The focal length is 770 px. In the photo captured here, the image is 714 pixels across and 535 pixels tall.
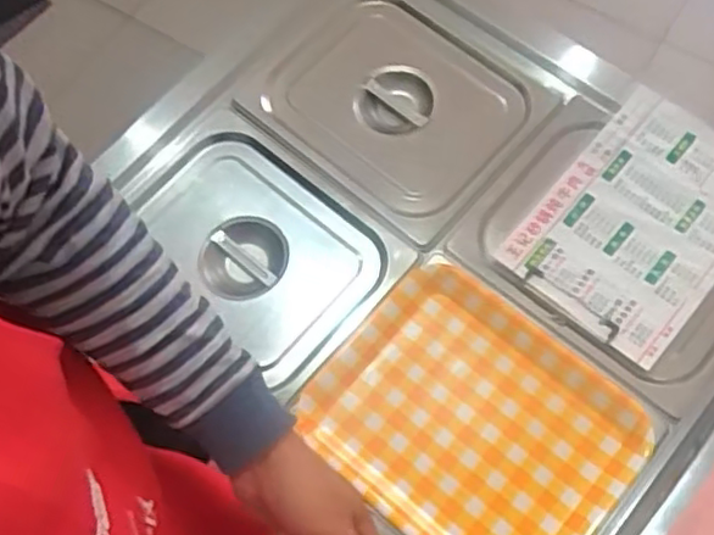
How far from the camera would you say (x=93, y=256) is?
20.26 inches

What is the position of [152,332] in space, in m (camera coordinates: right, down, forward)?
(-0.137, 0.044, 0.537)

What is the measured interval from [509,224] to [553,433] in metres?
0.243

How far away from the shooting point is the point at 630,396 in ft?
2.569

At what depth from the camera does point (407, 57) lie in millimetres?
992

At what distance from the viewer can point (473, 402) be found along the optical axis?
815 millimetres

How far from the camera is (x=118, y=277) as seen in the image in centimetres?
52.2

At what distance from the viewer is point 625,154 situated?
88.4 centimetres

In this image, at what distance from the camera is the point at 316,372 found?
84.0 cm

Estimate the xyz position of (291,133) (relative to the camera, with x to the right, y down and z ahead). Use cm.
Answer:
(-7.8, -16.5, 96.6)

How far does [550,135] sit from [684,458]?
415 mm

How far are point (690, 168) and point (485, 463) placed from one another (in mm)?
420

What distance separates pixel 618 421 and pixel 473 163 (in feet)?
1.144

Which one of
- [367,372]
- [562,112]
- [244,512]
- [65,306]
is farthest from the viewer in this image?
[562,112]

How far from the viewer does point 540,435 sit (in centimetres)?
78.9

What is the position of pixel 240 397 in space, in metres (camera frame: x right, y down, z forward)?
(-0.082, 0.094, 0.561)

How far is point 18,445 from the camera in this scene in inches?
13.48

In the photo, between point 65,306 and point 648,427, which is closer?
point 65,306

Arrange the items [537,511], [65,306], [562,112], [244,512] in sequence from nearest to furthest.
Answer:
[65,306], [244,512], [537,511], [562,112]

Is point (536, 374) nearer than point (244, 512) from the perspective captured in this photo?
No

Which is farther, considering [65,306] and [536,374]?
[536,374]

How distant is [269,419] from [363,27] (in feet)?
2.101

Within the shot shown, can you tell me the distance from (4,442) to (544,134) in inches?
29.25
